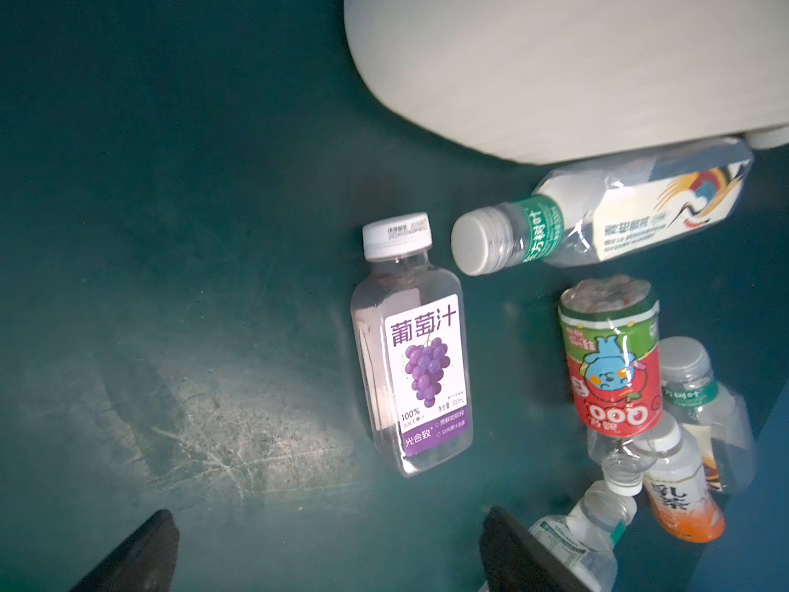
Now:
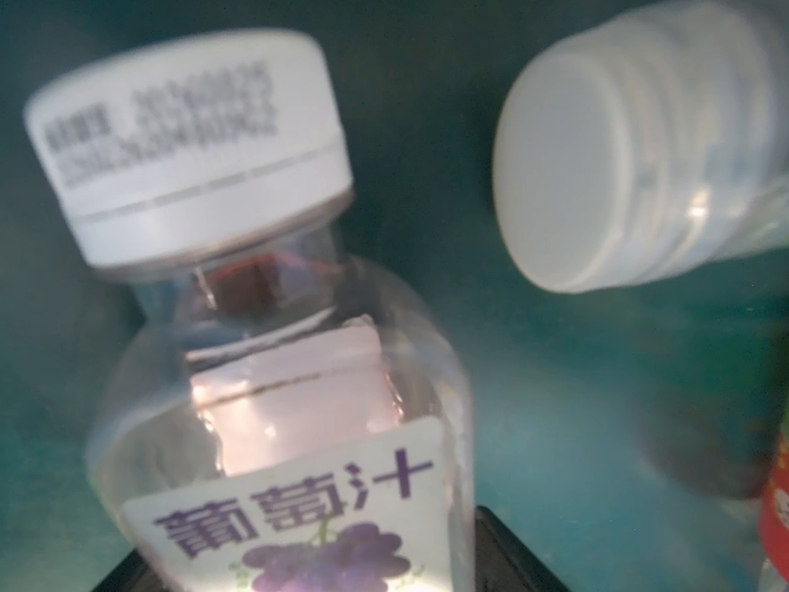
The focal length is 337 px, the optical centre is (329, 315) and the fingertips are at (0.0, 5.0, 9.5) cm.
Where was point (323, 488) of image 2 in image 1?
[430, 317]
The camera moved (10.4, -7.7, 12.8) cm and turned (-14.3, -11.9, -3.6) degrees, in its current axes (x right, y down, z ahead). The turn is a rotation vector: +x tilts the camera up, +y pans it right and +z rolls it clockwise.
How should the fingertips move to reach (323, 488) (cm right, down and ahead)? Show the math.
Match in image 1: (430, 317)
Lens distortion: small
With the camera's turn undone = (430, 317) rotated by (14.3, 11.9, 3.6) degrees = (520, 237)
Disparity in y = 237 - 488 = -251 px
Pixels from centre = 237 - 315 = -78 px
Depth = (focal length * move down - pixels from centre * move ahead) / disparity = (337 * (-7.7) - (-78) * 12.8) / (-251) = (-2594.9 - (-998.4)) / (-251) = -1596.5 / (-251) = 6.4 cm
Right of the camera ≈ -0.1 cm
Down from the camera ≈ 3.0 cm
Offset = (right, down, depth) - fingertips = (-0.1, 3.0, 6.4) - (0.0, 5.0, 9.5) = (-0.1, -2.0, -3.1) cm
If I closed now, would that point be between the fingertips? no
